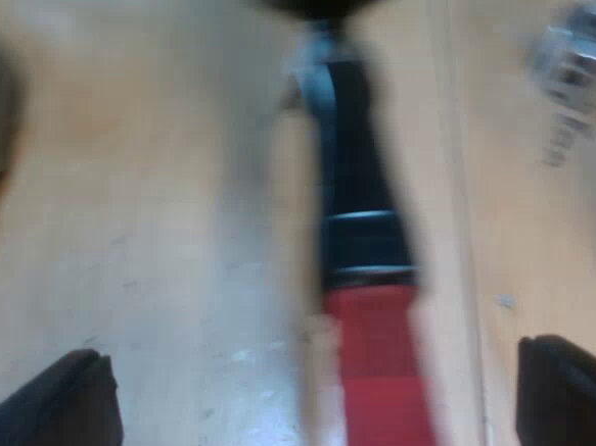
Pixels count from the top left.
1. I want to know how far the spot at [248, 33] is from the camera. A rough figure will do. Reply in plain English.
The distance from the camera to the spot at [248, 33] is 37 cm.
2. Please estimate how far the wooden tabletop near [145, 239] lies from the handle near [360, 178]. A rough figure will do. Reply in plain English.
The vector from the wooden tabletop near [145, 239] to the handle near [360, 178] has a length of 19 cm.
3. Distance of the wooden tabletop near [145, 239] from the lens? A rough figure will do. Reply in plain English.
The estimated depth of the wooden tabletop near [145, 239] from the camera is 32 cm.
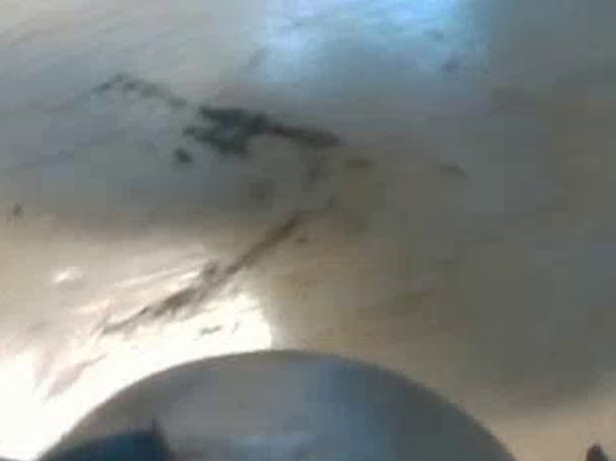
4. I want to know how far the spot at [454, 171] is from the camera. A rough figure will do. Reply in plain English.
The distance from the camera to the spot at [454, 171] is 17 cm.
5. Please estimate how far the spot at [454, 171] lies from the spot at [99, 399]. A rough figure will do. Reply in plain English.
The vector from the spot at [454, 171] to the spot at [99, 399] has a length of 7 cm.
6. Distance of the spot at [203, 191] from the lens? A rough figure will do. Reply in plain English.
The estimated depth of the spot at [203, 191] from the camera is 18 cm.
